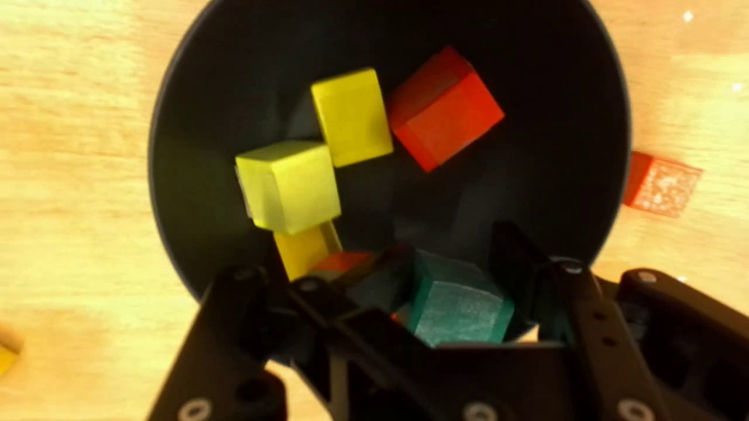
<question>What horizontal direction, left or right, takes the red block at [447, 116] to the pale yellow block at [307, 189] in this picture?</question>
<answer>Left</answer>
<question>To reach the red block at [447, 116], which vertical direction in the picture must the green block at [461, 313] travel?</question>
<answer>Up</answer>
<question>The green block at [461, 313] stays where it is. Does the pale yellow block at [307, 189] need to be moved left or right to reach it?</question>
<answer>Right</answer>
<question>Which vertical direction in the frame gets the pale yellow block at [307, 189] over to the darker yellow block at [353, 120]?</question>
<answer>Up</answer>
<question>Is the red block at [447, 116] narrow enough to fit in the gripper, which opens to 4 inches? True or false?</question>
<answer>True</answer>
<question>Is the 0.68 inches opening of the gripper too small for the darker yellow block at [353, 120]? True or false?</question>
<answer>True</answer>
